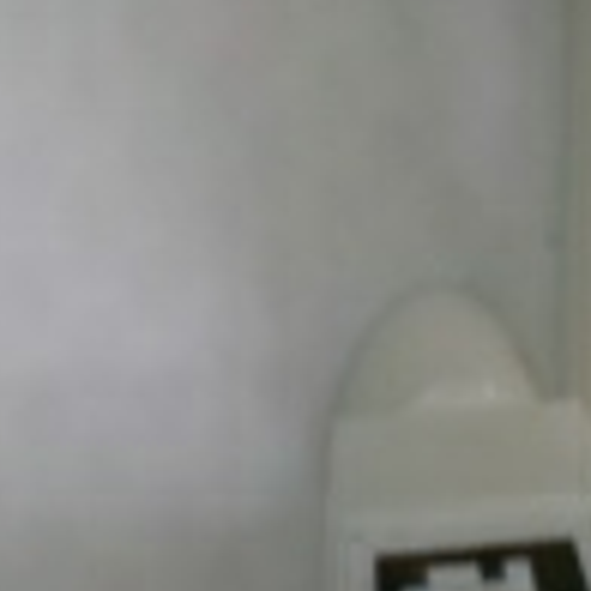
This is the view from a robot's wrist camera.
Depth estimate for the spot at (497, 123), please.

It's roughly 137 millimeters from the lens.

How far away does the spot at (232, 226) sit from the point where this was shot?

Around 140 millimeters.

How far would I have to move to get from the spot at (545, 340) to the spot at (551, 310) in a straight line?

My estimate is 3 millimeters.

